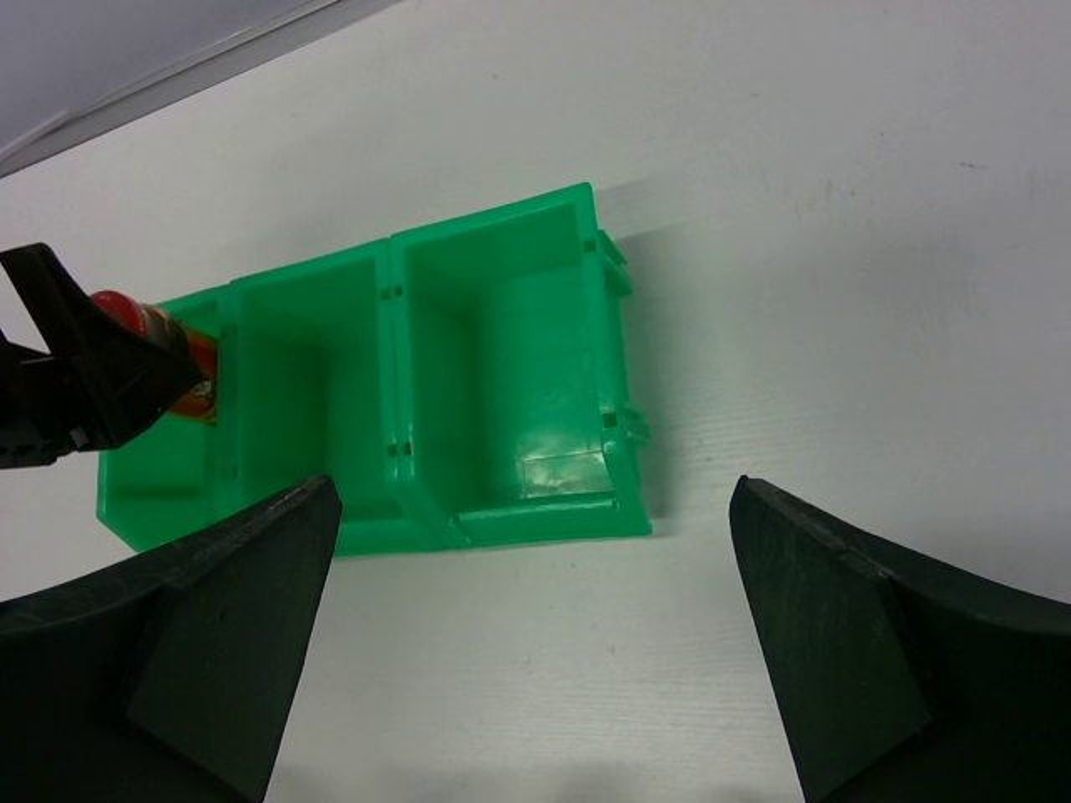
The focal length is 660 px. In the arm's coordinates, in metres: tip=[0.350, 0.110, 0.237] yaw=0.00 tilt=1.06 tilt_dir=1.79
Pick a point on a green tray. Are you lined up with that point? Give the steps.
Green tray: at (432, 367)
Going straight down, the gripper lands at: (696, 501)
Error right in the picture ≈ -0.136 m
Error up in the picture ≈ 0.077 m
Picture right, in the arm's axes = (cos(yaw), sin(yaw)) = (cos(0.00), sin(0.00)) = (1.000, 0.000)
Picture up, in the arm's axes = (-sin(yaw), cos(yaw)) = (0.000, 1.000)
Move = error right * picture right + error up * picture up = -0.136 * (1.000, 0.000) + 0.077 * (0.000, 1.000) = (-0.136, 0.077) m
Target = tip + move = (0.350, 0.110) + (-0.136, 0.077) = (0.214, 0.187) m
Distance to move = sqrt((-0.136)^2 + 0.077^2) = 0.156 m
Lined up (within 0.02 m)? 0.156 >= 0.02, so no
